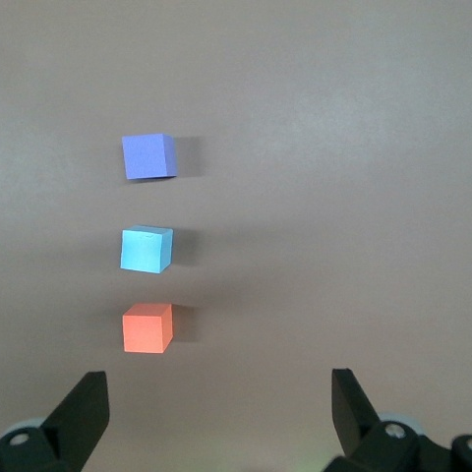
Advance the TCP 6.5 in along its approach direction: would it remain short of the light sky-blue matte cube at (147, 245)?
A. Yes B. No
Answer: A
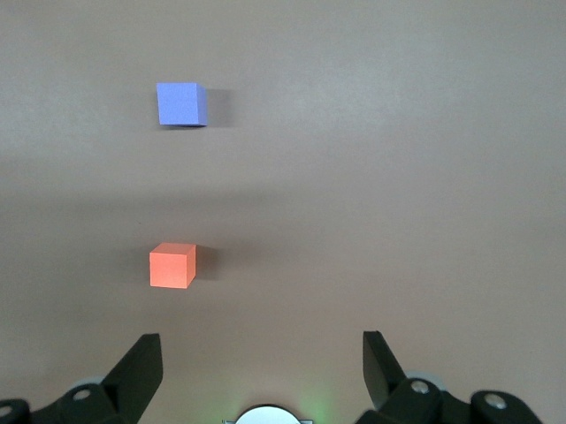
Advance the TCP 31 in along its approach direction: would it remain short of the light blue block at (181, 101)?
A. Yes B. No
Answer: B
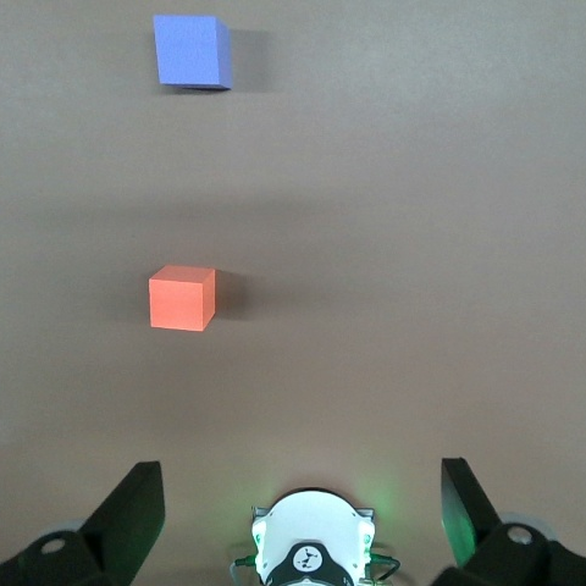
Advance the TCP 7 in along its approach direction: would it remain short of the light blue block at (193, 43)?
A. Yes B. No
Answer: A
